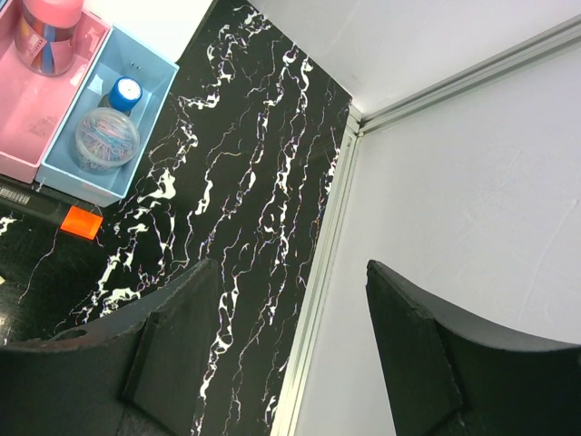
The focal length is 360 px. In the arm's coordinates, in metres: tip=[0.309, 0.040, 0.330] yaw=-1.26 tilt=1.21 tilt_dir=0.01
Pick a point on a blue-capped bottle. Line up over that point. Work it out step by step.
Blue-capped bottle: pixel (125, 93)
Spot straight below the gripper: (117, 292)
Error right in the picture ~ -0.027 m (measured in the arm's xy plane; from this camera angle, the point appears right of the landing spot)
Error up in the picture ~ 0.200 m
Picture right, in the arm's axes = (cos(yaw), sin(yaw)) = (cos(-1.26), sin(-1.26)) = (0.306, -0.952)
Picture up, in the arm's axes = (-sin(yaw), cos(yaw)) = (0.952, 0.306)
Move = error right * picture right + error up * picture up = -0.027 * (0.306, -0.952) + 0.200 * (0.952, 0.306) = (0.182, 0.087) m
Target = tip + move = (0.309, 0.040) + (0.182, 0.087) = (0.491, 0.127) m
Distance to move = sqrt(0.182**2 + 0.087**2) = 0.202 m
Lined up to begin with (within 0.02 m)? 0.202 >= 0.02, so no
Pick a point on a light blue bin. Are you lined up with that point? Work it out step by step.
Light blue bin: pixel (123, 56)
Spot straight below the gripper: (117, 292)
Error right in the picture ~ -0.029 m
Error up in the picture ~ 0.259 m
Picture right, in the arm's axes = (cos(yaw), sin(yaw)) = (cos(-1.26), sin(-1.26)) = (0.306, -0.952)
Picture up, in the arm's axes = (-sin(yaw), cos(yaw)) = (0.952, 0.306)
Move = error right * picture right + error up * picture up = -0.029 * (0.306, -0.952) + 0.259 * (0.952, 0.306) = (0.238, 0.107) m
Target = tip + move = (0.309, 0.040) + (0.238, 0.107) = (0.547, 0.147) m
Distance to move = sqrt(0.238**2 + 0.107**2) = 0.261 m
Lined up (within 0.02 m)? 0.261 >= 0.02, so no
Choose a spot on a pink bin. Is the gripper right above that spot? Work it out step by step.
Pink bin: pixel (34, 100)
Spot straight below the gripper: (117, 292)
Error right in the picture ~ -0.102 m
Error up in the picture ~ 0.196 m
Picture right, in the arm's axes = (cos(yaw), sin(yaw)) = (cos(-1.26), sin(-1.26)) = (0.306, -0.952)
Picture up, in the arm's axes = (-sin(yaw), cos(yaw)) = (0.952, 0.306)
Move = error right * picture right + error up * picture up = -0.102 * (0.306, -0.952) + 0.196 * (0.952, 0.306) = (0.155, 0.157) m
Target = tip + move = (0.309, 0.040) + (0.155, 0.157) = (0.464, 0.197) m
Distance to move = sqrt(0.155**2 + 0.157**2) = 0.221 m
Lined up (within 0.02 m)? 0.221 >= 0.02, so no
